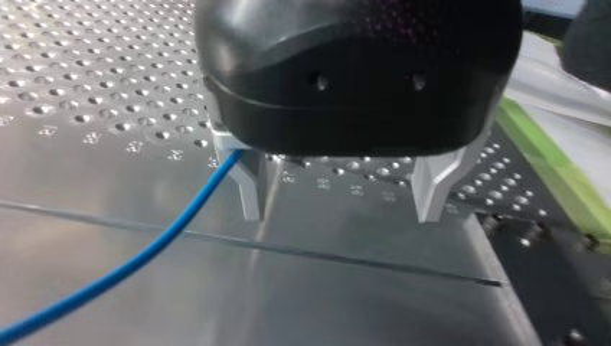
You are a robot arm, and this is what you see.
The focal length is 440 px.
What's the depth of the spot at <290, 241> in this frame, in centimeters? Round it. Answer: It's about 20 cm away.
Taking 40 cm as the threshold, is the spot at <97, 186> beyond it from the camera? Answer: nope
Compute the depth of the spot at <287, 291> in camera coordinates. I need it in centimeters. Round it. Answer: Maybe 18 cm.
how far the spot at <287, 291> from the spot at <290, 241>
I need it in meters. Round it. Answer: 0.03 m
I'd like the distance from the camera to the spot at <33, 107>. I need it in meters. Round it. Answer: Maybe 0.22 m.
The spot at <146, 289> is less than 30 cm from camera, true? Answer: yep
